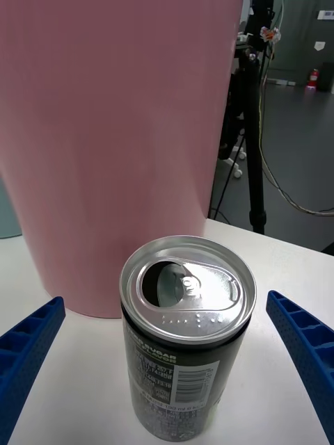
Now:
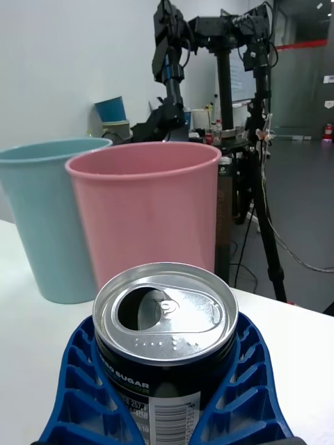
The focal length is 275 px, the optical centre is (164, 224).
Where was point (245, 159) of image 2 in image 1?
[241, 71]
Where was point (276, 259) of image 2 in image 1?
[261, 200]
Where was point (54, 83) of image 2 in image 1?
out of view
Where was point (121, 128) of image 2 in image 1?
hidden
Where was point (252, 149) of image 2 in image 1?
[252, 56]
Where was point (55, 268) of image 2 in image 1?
out of view
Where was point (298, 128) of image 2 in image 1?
[283, 72]
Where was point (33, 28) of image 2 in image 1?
out of view
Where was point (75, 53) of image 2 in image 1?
out of view
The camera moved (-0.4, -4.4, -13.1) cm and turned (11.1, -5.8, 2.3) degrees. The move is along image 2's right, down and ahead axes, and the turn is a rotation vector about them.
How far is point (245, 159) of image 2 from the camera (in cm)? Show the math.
In image 1: (241, 71)
Lens distortion: small
Corrected for the turn = (241, 71) rotated by (-11.1, 5.8, -2.3) degrees = (259, 128)
Parallax in y = 128 − 159 = -31 px
Pixels from centre = 128 − 224 = -96 px
Depth = (focal length × move down − pixels from centre × move ahead) / parallax = (275 × (-4.4) − (-96) × (-13.1)) / (-31) = (-1210 − 1257.6) / (-31) = -2467.6 / (-31) = 79.6 cm
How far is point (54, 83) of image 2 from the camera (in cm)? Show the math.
In image 1: out of view, so can't triangulate
Depth ≈ 158.9 cm
